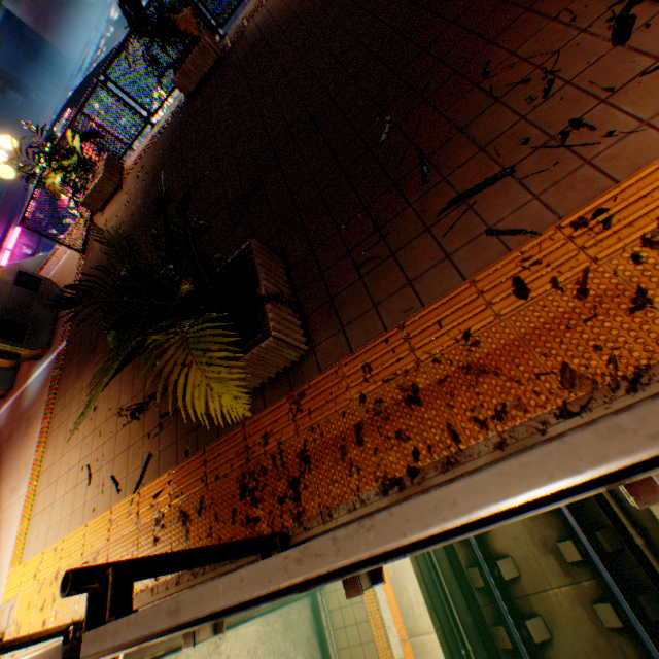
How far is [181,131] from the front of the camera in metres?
6.55

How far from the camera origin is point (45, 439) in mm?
5102

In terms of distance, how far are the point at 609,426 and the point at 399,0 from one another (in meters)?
4.74

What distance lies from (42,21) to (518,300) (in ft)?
178

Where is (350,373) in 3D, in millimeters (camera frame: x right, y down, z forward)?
(143, 297, 2238)

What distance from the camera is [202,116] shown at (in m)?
6.10

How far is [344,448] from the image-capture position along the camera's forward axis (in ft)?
6.83

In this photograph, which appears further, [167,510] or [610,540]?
[610,540]

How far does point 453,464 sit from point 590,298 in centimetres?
106

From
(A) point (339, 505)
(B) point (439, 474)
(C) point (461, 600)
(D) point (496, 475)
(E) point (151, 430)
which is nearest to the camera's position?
(D) point (496, 475)

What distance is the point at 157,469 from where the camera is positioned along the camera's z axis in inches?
125

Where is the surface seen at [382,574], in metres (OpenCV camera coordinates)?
(0.40, 1.86, 2.51)

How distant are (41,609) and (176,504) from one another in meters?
2.40

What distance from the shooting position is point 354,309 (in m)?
2.43

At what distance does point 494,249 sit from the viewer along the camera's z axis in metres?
1.96

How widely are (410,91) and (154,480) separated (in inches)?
168

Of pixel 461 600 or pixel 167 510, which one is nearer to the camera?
pixel 167 510

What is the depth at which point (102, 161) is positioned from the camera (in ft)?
23.9

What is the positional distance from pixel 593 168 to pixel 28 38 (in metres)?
76.4

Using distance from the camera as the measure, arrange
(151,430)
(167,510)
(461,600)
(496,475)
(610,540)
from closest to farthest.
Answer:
(496,475)
(167,510)
(151,430)
(610,540)
(461,600)

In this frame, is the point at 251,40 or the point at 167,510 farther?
the point at 251,40

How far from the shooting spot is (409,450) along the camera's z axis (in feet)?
6.06

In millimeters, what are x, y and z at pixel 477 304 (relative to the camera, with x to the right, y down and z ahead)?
(854, -146, 1905)
